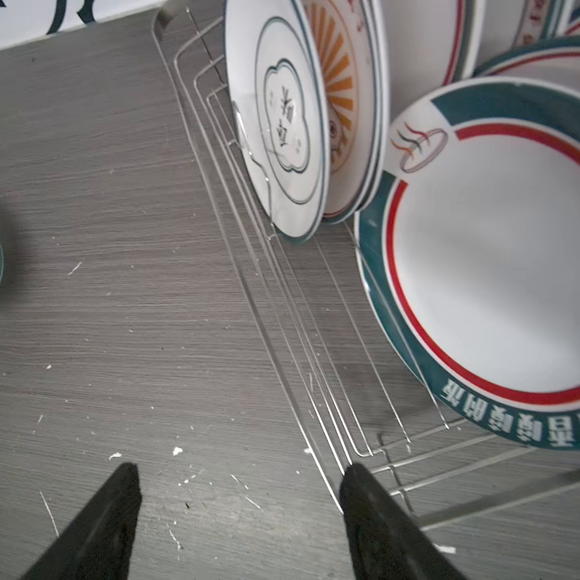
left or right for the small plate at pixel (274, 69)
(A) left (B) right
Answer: (B) right
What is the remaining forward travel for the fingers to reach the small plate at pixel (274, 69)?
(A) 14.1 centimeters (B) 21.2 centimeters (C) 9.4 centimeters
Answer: (B) 21.2 centimeters
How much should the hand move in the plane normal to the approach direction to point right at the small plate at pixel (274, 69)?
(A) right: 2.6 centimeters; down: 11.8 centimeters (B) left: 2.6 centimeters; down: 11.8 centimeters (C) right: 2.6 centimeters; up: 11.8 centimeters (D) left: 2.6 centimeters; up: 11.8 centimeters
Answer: (C) right: 2.6 centimeters; up: 11.8 centimeters
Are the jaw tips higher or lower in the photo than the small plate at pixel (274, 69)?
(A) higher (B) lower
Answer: (B) lower
